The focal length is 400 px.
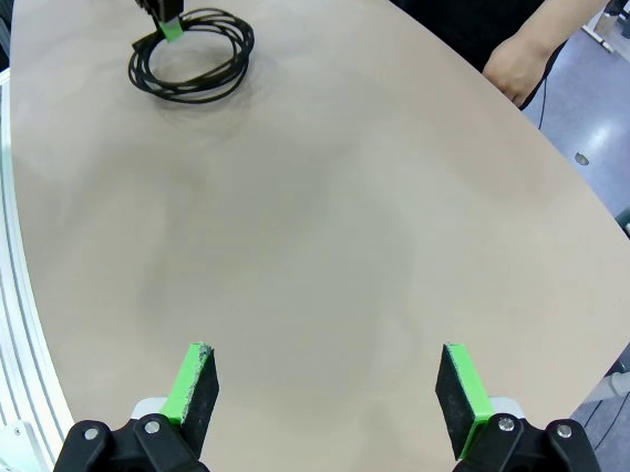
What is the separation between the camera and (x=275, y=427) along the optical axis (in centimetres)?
28.6

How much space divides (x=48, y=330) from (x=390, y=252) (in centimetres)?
33.1

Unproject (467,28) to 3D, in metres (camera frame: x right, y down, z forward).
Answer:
(0.254, -0.349, 0.576)

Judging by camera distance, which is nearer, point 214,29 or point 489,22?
point 214,29

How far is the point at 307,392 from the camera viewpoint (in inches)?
11.82

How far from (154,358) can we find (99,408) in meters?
0.069

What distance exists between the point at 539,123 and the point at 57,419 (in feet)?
6.742

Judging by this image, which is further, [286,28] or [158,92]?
[286,28]

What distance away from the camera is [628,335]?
0.325 m

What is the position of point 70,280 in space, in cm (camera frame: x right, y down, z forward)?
(-23.6, 4.1, 33.5)

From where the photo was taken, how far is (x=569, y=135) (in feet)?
5.448

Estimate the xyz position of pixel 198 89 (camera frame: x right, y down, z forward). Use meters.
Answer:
(-0.133, -0.170, 0.430)

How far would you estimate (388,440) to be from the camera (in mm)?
283

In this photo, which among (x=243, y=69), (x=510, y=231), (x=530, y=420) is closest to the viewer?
(x=530, y=420)

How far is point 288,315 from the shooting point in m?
0.330

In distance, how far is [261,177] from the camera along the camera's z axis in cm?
39.3

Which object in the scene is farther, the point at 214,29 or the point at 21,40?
the point at 21,40

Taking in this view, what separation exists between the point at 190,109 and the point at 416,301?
32.5 centimetres

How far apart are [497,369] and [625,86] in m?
2.702

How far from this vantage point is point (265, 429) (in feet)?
0.935

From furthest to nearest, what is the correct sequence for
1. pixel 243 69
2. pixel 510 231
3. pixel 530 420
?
pixel 243 69 → pixel 510 231 → pixel 530 420

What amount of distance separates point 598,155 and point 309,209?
191.5 centimetres

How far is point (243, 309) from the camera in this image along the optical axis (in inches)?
13.01
